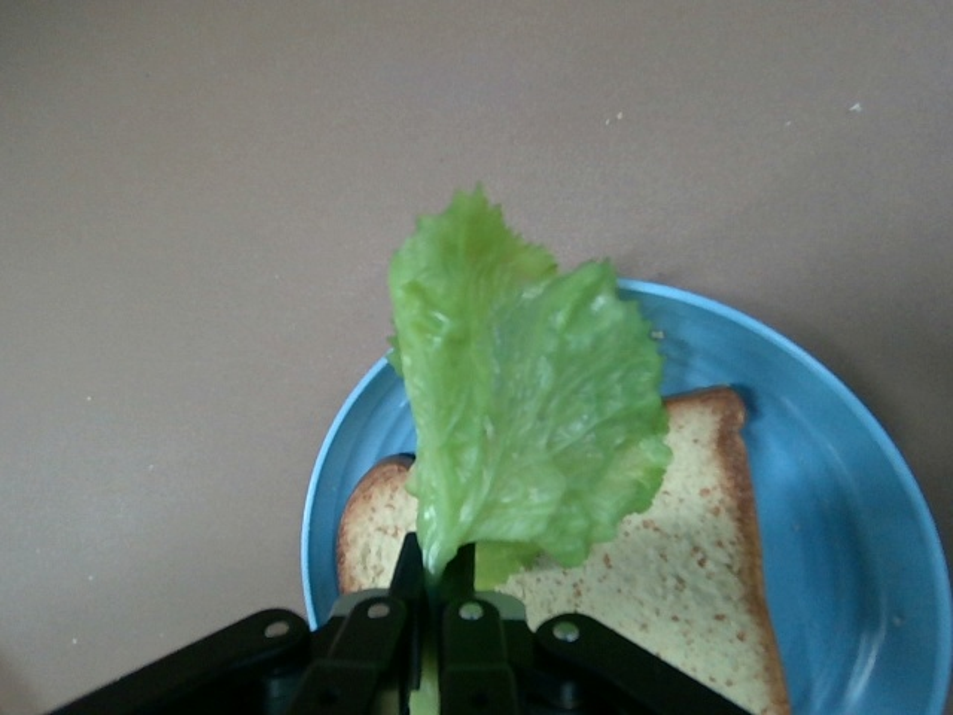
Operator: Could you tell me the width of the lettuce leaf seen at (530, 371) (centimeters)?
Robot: Close to 6.6 cm.
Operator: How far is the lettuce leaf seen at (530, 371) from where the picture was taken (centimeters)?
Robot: Maybe 14.0 cm.
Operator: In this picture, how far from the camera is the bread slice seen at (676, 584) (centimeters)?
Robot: Around 16.8 cm.
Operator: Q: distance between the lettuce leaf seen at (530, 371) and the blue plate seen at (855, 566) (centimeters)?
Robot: Looks like 11.9 cm.
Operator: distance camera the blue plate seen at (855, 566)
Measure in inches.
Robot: The camera is 6.7 in from the blue plate seen at (855, 566).
